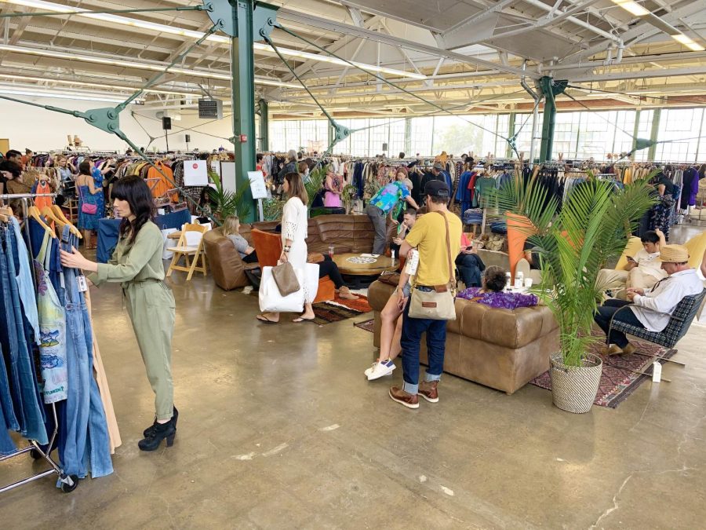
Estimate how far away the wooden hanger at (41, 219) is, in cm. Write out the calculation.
Edges: (28, 208), (56, 234)
Physical size parallel to the image plane ≈ 17.5 cm
Size in the image = √((56 − 28)² + (234 − 208)²) = 38 px
Focal length ≈ 520 px
Distance = focal length × physical size / size in the image = 520 × 17.5 / 38 = 239.5 cm
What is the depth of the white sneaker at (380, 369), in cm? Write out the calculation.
Edges: (364, 374), (394, 364)
Physical size parallel to the image plane ≈ 23.0 cm
Size in the image = √((394 − 364)² + (374 − 364)²) = 32 px
Distance = focal length × physical size / size in the image = 520 × 23.0 / 32 = 373.8 cm
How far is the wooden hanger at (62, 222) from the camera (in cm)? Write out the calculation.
Edges: (51, 205), (79, 239)
Physical size parallel to the image plane ≈ 20.9 cm
Size in the image = √((79 − 51)² + (239 − 205)²) = 44 px
Distance = focal length × physical size / size in the image = 520 × 20.9 / 44 = 247.0 cm
